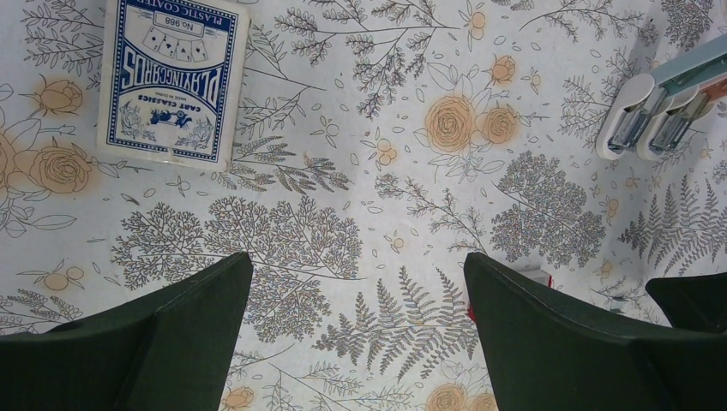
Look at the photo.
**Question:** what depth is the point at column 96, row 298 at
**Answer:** 8.8 inches.

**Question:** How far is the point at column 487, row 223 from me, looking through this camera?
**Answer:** I'd say 11.4 inches.

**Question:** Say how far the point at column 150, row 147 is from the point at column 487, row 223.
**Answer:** It comes to 9.3 inches.

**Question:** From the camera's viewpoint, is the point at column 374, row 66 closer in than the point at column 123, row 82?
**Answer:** No.

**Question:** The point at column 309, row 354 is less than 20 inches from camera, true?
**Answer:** Yes.

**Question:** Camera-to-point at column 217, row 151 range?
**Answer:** Approximately 8.1 inches.

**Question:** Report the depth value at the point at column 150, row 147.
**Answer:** I'd say 7.7 inches.

